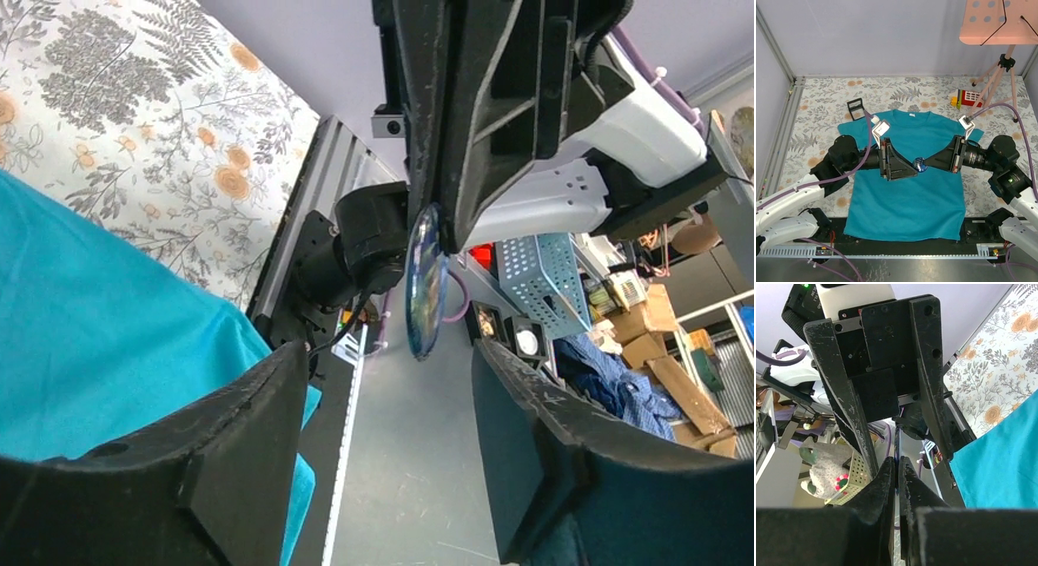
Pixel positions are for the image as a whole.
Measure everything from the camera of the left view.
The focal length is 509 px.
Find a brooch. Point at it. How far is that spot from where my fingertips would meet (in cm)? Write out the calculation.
Where the fingertips would meet: pixel (391, 352), depth ≈ 14.9 cm
Brooch: pixel (425, 283), depth ≈ 12.9 cm
Ahead = object depth - fingertip depth = 12.9 - 14.9 = -2.0 cm
Right of the fingertips ≈ 0.9 cm
Down from the fingertips ≈ -2.0 cm
Distance = √(ahead² + right² + down²) = √((-2.0)² + 0.9² + (-2.0)²) = 3.0 cm
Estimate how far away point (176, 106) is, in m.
0.516
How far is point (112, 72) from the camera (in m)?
0.471
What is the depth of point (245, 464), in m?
0.089
